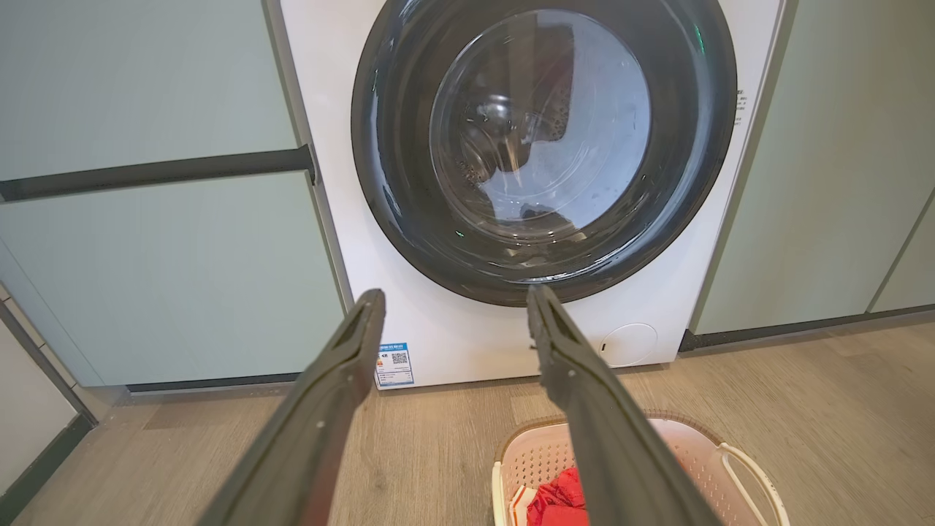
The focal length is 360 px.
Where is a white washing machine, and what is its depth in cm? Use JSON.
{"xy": [527, 125], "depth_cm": 48.3}
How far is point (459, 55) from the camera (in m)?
0.421
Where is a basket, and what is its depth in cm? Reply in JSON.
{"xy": [537, 455], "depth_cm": 49.4}
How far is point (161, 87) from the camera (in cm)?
41.8
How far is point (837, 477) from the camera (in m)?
0.521
